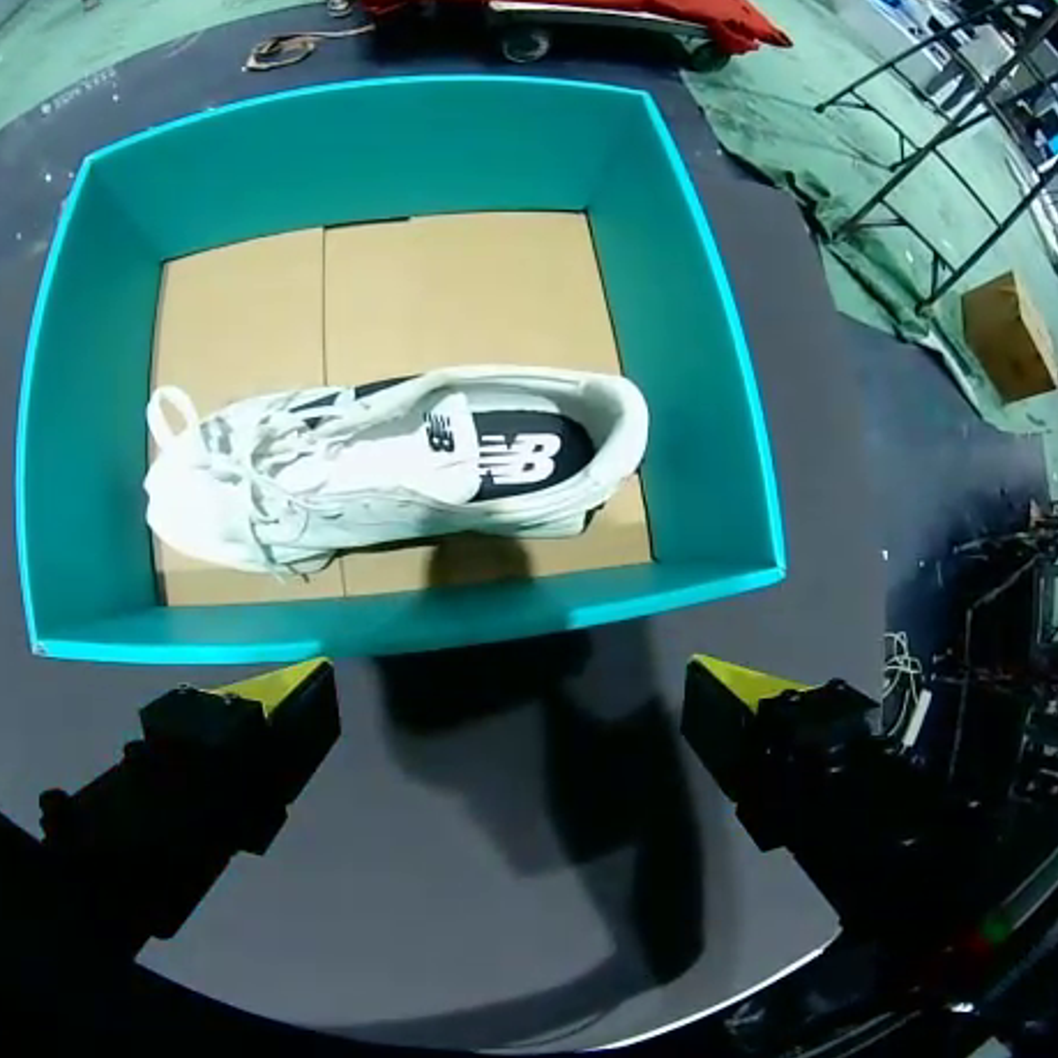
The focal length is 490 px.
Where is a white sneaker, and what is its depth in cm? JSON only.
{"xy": [293, 478], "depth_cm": 22.2}
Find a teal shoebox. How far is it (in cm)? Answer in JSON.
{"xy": [369, 150], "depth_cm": 25.2}
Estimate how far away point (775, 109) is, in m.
1.50
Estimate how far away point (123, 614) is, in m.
0.23
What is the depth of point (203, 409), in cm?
29.3
